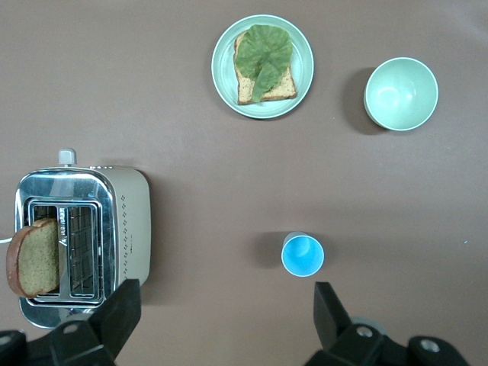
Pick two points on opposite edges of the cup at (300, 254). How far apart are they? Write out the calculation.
Real size ≈ 8.7 cm
Edges: (281, 254), (323, 254)
Size in pixels = 323 - 281 = 42 px
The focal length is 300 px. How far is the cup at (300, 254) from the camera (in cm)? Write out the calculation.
Depth = focal length × real size / size in pixels = 300 × 8.7 / 42 = 62.1 cm
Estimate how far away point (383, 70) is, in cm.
57.0
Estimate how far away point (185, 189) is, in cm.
61.6
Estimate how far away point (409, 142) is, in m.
0.607
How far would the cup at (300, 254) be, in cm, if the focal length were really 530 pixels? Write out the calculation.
Depth = focal length × real size / size in pixels = 530 × 8.7 / 42 = 109.8 cm
